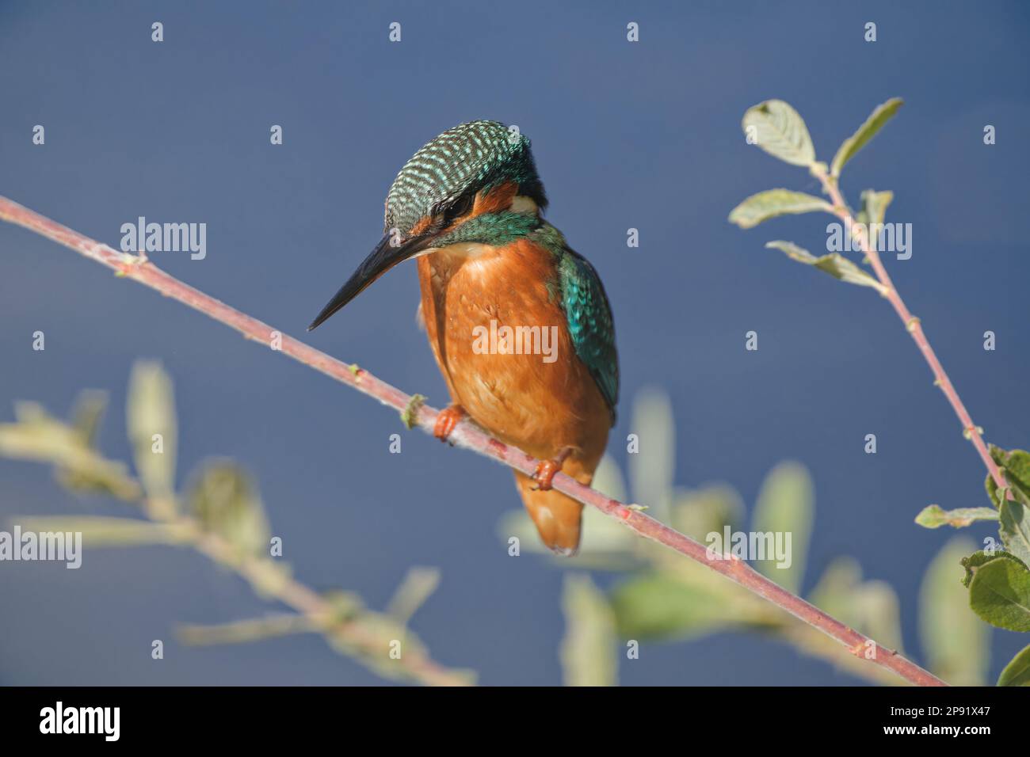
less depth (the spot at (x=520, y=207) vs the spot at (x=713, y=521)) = the spot at (x=713, y=521)
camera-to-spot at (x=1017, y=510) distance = 23.5 centimeters
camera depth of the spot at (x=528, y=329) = 43.8 centimeters
